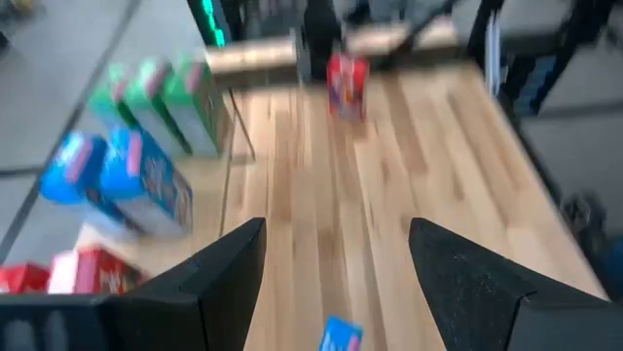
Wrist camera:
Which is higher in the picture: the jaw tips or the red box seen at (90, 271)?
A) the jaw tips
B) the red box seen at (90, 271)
A
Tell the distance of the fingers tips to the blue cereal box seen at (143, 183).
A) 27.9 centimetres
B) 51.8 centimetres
A
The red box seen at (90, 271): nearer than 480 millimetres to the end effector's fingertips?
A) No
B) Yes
B
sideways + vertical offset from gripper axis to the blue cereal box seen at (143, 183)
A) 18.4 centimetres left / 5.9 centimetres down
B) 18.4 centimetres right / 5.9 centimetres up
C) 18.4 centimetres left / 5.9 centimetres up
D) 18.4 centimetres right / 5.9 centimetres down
A
